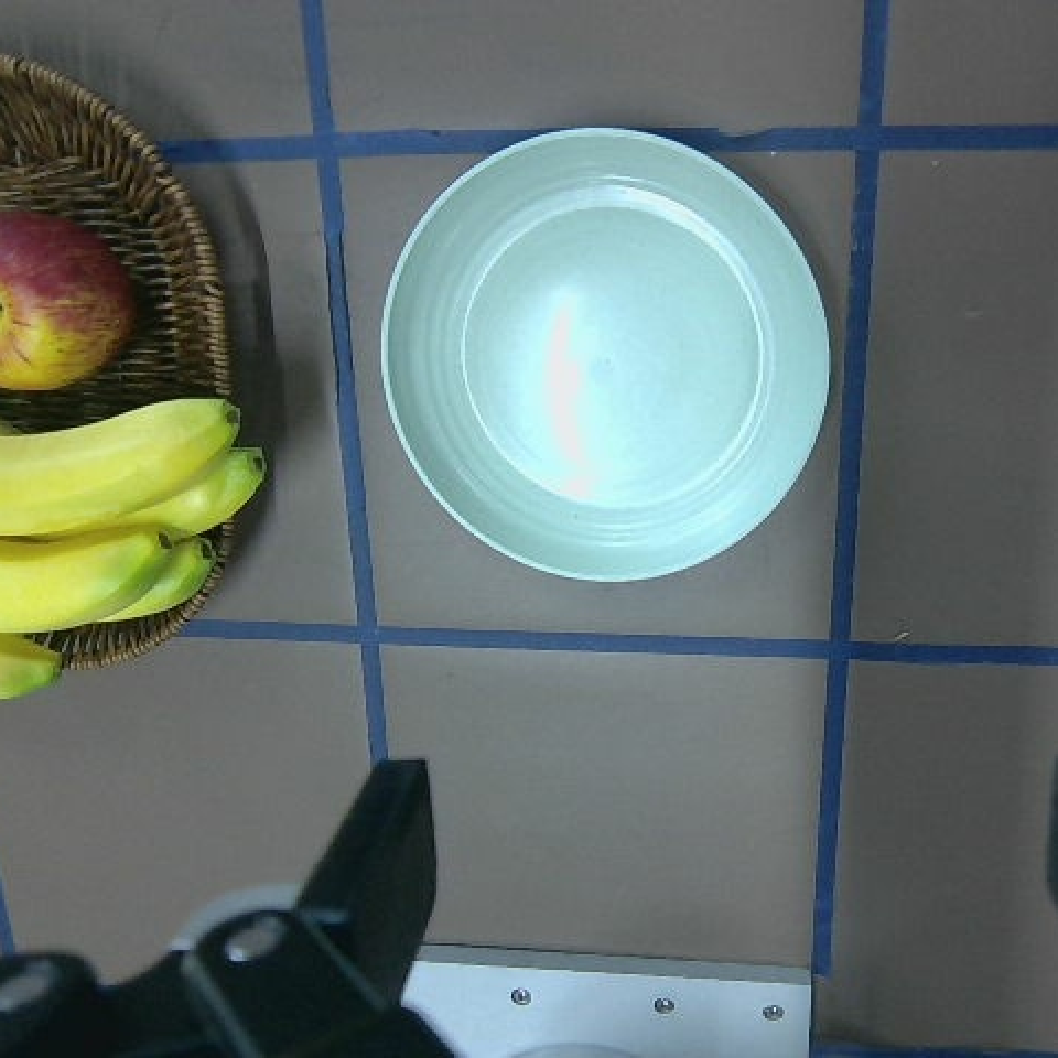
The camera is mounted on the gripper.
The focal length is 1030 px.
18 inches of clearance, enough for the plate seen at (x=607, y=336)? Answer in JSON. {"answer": true}
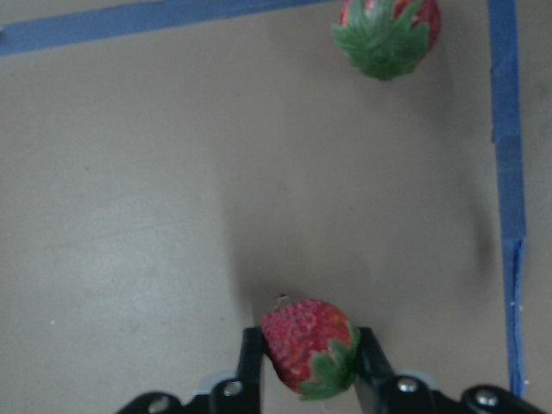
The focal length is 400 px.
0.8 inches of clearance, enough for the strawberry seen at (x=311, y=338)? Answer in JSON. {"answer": false}
